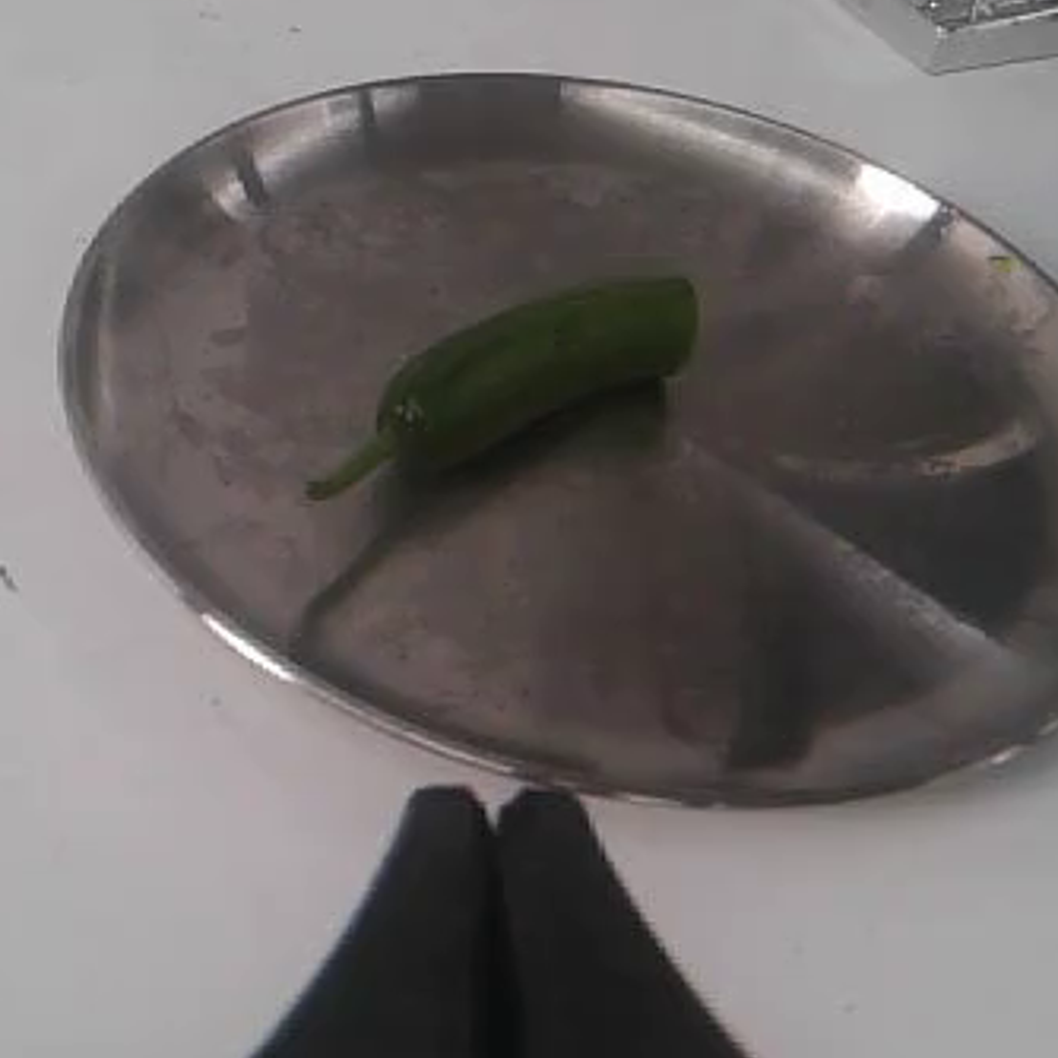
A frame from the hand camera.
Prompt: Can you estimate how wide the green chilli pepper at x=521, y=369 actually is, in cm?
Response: Close to 2.7 centimetres.

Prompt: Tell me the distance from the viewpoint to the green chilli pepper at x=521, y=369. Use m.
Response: Looks like 0.340 metres.

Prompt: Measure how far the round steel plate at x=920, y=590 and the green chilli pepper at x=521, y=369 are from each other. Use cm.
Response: Roughly 9.8 centimetres.

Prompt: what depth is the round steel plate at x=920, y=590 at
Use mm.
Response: Close to 333 millimetres.

